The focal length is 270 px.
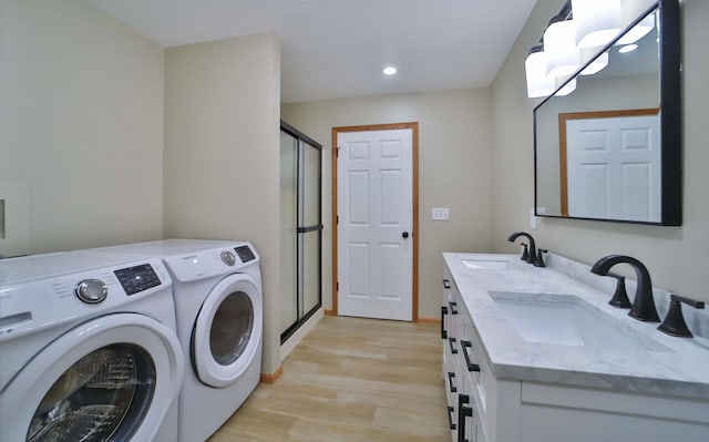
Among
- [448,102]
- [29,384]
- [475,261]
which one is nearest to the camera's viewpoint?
[29,384]

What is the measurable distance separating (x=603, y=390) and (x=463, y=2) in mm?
1945

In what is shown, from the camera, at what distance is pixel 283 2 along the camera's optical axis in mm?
1598

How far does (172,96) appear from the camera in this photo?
2.04 meters

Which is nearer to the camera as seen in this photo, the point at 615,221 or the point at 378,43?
the point at 615,221

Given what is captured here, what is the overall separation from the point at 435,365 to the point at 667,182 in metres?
1.81

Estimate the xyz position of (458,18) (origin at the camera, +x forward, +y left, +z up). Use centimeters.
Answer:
(173, -66, 130)

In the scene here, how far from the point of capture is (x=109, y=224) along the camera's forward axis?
173 centimetres

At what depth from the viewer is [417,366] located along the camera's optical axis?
6.84 feet

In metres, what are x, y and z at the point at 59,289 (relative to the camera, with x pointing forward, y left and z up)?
(0.82, 0.89, -0.21)

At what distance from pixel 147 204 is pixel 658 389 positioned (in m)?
2.56

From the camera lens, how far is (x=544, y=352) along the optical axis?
0.60m

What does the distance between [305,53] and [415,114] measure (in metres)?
1.31

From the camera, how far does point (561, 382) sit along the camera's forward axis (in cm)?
54

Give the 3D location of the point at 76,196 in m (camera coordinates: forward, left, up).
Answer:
(1.57, 1.61, 0.14)

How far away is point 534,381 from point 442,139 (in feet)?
8.73

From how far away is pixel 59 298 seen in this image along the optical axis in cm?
80

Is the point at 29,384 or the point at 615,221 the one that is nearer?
the point at 29,384

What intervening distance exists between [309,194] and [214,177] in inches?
40.4

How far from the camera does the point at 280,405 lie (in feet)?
5.43

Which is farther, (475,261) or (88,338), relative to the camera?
(475,261)

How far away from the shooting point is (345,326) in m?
2.80

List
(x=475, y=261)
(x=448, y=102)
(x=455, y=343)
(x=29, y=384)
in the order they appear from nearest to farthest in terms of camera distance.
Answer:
(x=29, y=384) → (x=455, y=343) → (x=475, y=261) → (x=448, y=102)
